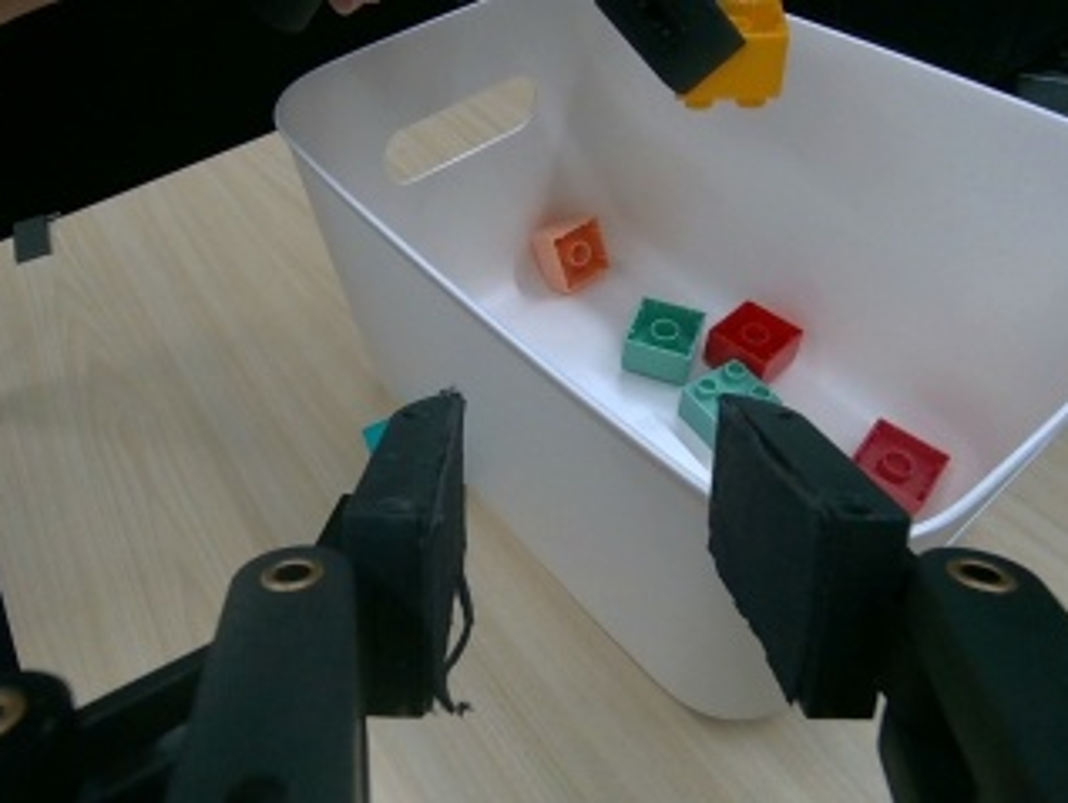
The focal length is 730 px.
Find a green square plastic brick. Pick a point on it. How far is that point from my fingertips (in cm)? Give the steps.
Where the fingertips would meet: pixel (584, 445), depth ≈ 11.2 cm
Green square plastic brick: pixel (663, 337), depth ≈ 35.1 cm
Ahead = object depth − fingertip depth = 35.1 − 11.2 = 23.9 cm
Right of the fingertips ≈ 5.7 cm
Down from the fingertips ≈ -3.8 cm
Distance = √(ahead² + right² + down²) = √(23.9² + 5.7² + (-3.8)²) = 24.9 cm
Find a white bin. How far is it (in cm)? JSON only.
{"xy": [975, 243], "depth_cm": 26.0}
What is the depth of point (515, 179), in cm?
36.5
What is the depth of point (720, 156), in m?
0.333
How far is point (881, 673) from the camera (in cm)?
7.3
